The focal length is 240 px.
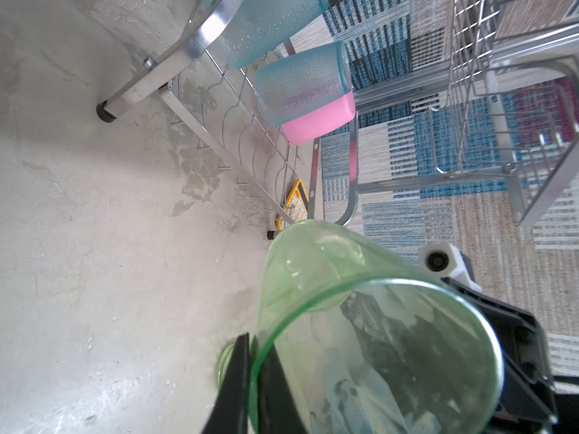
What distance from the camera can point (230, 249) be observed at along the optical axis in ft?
1.137

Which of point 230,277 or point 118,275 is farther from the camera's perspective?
point 230,277

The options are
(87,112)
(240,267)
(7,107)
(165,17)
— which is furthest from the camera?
(240,267)

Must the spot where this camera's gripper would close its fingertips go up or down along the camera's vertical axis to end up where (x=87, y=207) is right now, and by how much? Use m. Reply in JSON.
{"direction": "up", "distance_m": 0.055}

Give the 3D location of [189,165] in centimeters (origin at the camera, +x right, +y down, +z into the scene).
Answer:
(-12.4, -6.0, 28.3)

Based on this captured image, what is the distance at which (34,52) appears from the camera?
0.152 metres

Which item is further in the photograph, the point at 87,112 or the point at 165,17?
the point at 165,17

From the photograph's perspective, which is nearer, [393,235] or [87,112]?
[87,112]

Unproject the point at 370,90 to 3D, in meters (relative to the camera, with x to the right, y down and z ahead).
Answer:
(0.226, -0.343, 0.736)

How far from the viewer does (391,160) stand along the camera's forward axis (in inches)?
28.69

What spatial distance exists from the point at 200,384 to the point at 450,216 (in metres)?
0.655

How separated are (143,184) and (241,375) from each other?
0.219 meters

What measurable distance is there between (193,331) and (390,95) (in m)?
0.748

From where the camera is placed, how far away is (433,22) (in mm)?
540

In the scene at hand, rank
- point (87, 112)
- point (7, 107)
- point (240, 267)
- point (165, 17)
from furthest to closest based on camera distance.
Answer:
point (240, 267) → point (165, 17) → point (87, 112) → point (7, 107)

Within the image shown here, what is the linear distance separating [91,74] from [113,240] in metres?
0.139

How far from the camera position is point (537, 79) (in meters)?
0.610

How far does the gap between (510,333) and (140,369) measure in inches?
11.74

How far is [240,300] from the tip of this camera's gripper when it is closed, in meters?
0.282

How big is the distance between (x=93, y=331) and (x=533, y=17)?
876 millimetres

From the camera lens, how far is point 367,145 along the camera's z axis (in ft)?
2.495

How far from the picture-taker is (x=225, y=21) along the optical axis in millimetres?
142

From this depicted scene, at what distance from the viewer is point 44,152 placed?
15.5cm

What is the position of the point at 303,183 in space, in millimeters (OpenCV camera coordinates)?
(26, -72, 567)

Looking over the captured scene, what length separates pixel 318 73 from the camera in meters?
0.293

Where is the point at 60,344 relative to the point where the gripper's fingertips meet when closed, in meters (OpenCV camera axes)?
(-0.157, 0.042, 0.067)

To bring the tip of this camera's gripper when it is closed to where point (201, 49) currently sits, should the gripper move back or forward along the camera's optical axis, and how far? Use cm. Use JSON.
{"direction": "forward", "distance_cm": 5.0}
